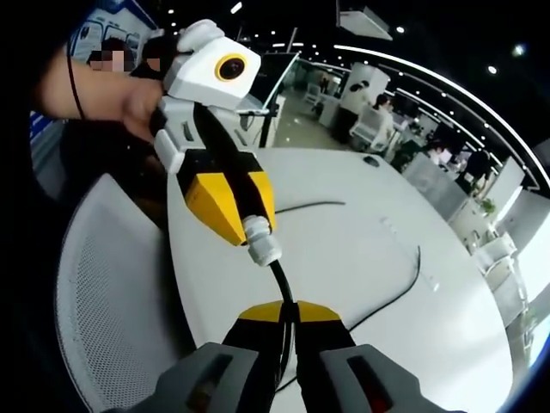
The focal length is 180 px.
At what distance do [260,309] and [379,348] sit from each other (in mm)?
333

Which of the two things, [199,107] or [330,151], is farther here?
[330,151]

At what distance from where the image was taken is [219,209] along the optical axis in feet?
0.342

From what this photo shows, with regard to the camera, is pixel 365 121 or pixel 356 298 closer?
pixel 356 298

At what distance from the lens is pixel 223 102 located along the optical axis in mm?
154

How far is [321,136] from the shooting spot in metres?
3.233

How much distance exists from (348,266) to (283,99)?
1.863 m

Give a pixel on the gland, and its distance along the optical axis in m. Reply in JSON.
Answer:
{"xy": [263, 243], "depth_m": 0.109}

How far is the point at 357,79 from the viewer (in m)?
3.437

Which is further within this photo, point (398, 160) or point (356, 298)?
point (398, 160)

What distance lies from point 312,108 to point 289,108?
57.9cm

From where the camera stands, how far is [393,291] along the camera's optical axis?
0.354 metres

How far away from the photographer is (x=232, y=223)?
107 millimetres

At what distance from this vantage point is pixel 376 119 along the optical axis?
7.163 feet

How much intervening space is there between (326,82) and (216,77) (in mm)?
5327

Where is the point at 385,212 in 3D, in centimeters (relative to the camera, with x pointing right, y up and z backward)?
(36.7, 0.5, -58.2)

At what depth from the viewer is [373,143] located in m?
2.347

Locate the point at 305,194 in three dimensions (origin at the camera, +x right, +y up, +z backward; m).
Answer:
(0.065, 0.056, -0.526)
